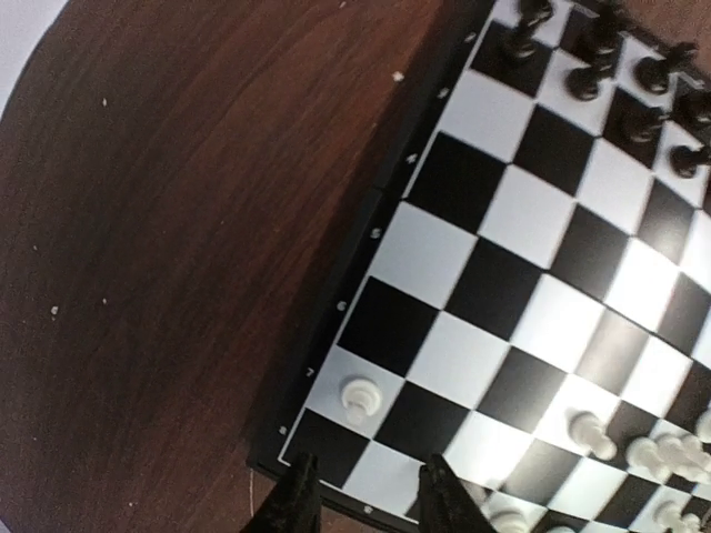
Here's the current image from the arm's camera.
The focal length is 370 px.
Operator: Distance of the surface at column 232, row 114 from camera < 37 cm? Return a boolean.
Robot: true
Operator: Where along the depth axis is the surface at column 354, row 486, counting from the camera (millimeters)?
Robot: roughly 153 mm
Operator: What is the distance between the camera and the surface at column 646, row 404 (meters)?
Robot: roughly 0.134 m
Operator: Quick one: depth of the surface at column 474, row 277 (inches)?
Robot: roughly 5.6 in
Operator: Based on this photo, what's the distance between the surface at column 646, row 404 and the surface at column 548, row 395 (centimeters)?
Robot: roughly 5.5 cm
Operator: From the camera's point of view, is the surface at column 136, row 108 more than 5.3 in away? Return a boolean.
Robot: true
